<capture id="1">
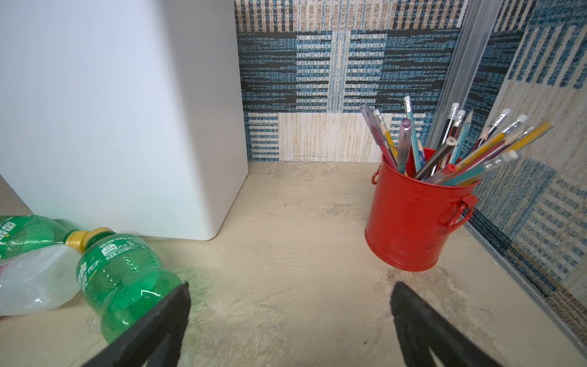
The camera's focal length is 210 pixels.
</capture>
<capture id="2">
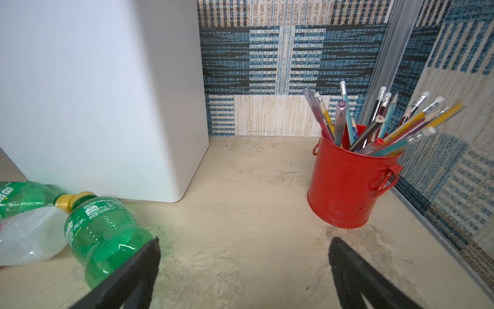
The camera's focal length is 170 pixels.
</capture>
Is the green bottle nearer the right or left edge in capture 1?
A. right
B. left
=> B.
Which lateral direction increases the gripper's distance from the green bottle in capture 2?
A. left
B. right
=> B.
